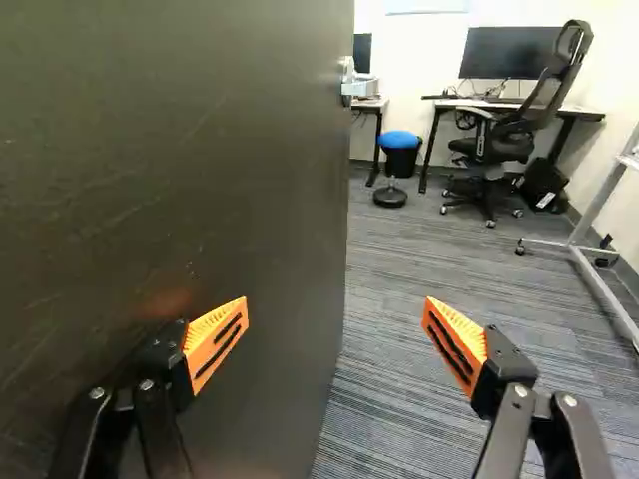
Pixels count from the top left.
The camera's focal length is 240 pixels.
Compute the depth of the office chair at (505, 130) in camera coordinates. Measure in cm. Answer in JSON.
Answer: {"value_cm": 152.9}
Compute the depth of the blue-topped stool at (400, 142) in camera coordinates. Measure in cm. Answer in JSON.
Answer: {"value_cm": 180.0}
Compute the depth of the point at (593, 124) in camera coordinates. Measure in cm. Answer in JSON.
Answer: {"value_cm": 181.0}
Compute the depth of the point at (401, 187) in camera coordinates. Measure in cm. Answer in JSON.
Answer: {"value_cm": 249.2}
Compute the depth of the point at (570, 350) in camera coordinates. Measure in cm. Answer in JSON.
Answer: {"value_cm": 103.4}
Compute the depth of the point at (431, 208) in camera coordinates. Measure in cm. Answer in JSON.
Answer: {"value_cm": 211.4}
